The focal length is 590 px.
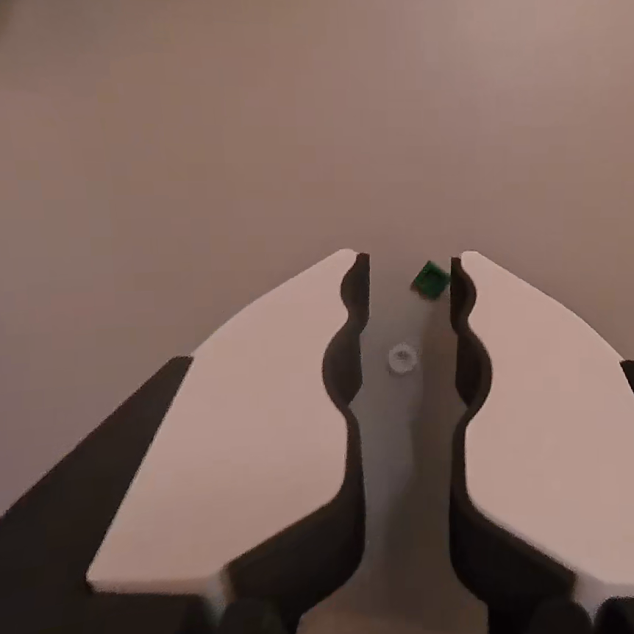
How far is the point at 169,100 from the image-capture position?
0.551 ft

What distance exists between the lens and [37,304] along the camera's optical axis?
17.9 centimetres

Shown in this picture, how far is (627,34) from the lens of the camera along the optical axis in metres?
0.144

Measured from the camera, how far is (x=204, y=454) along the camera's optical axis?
8.1 cm

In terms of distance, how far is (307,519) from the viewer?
7.0cm

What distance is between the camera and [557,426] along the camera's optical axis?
0.257ft

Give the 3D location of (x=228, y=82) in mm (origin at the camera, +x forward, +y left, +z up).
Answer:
(165, 22, 64)

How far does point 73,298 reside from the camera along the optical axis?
0.178 metres

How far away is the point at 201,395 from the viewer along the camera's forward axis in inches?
3.55

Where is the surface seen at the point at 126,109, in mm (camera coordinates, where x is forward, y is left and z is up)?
(170, 50, 57)

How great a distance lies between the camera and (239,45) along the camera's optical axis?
0.163 meters
